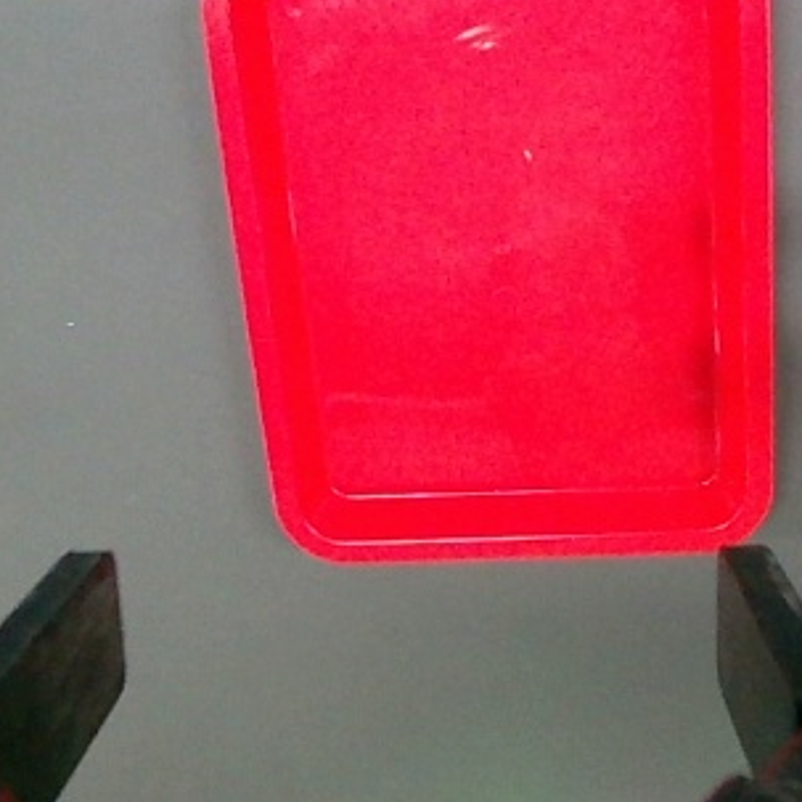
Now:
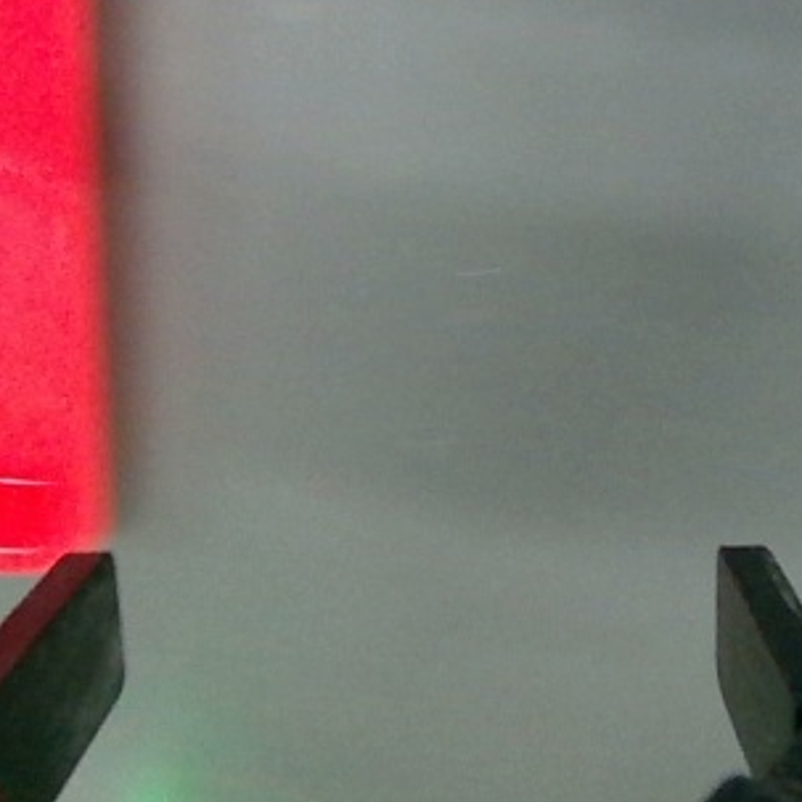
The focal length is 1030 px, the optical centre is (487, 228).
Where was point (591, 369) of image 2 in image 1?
out of view
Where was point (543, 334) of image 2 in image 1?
out of view
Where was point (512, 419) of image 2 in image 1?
out of view
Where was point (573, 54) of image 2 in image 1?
out of view
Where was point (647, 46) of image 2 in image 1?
out of view
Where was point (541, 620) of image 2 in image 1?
out of view
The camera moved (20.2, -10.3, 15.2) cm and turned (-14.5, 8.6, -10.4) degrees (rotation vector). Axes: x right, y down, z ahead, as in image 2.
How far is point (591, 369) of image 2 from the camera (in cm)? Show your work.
Same point in image 1: out of view, so can't triangulate
Depth: about 40.3 cm
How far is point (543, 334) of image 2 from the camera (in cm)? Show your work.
Same point in image 1: out of view, so can't triangulate
Depth: about 39.6 cm
